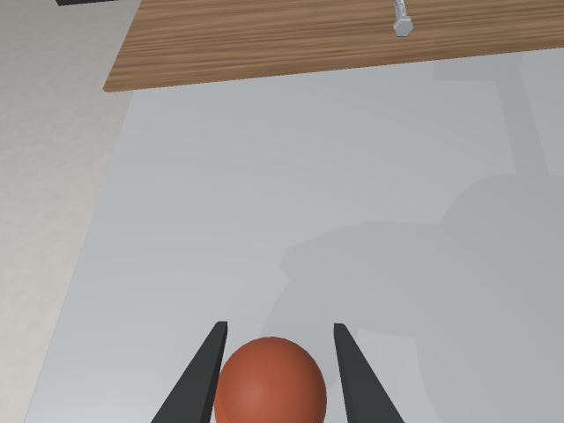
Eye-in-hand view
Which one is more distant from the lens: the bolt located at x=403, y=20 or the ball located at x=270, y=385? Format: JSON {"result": "bolt"}
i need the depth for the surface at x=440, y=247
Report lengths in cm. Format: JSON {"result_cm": 17.2}
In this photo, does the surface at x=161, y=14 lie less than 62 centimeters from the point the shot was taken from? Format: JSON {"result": true}
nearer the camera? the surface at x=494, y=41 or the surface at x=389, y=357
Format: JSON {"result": "surface at x=389, y=357"}
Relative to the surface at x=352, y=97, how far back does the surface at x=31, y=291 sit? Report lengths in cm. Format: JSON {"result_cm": 88.0}
